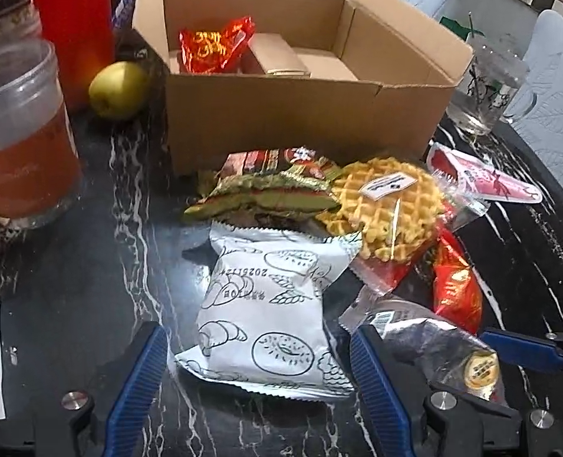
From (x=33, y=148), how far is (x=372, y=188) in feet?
0.716

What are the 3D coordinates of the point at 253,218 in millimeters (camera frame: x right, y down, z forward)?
(-18, -6, 224)

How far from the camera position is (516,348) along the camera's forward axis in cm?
17.1

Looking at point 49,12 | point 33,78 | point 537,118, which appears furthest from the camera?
point 537,118

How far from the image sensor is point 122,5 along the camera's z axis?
329mm

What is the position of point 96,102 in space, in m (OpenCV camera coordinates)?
(-0.155, -0.109, 0.266)

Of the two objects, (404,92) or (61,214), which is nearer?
(61,214)

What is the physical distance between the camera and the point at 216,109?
0.226 meters

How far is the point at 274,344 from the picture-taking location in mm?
159

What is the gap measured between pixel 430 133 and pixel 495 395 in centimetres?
23.6

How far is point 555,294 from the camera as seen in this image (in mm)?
260

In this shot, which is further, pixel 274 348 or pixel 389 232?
pixel 389 232

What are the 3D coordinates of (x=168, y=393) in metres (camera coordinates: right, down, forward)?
(-0.058, 0.087, 0.170)

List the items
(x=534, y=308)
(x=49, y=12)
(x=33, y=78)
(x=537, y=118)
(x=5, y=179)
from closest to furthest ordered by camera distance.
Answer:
(x=33, y=78)
(x=5, y=179)
(x=49, y=12)
(x=534, y=308)
(x=537, y=118)

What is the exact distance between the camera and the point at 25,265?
0.641 ft

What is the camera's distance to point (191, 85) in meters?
0.207

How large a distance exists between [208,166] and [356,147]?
4.78 inches

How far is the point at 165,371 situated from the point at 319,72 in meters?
0.372

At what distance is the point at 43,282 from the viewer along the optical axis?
0.192 metres

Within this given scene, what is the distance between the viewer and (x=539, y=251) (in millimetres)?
291

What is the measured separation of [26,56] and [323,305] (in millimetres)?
254

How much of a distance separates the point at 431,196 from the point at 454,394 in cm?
18.6

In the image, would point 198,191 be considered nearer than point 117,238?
No
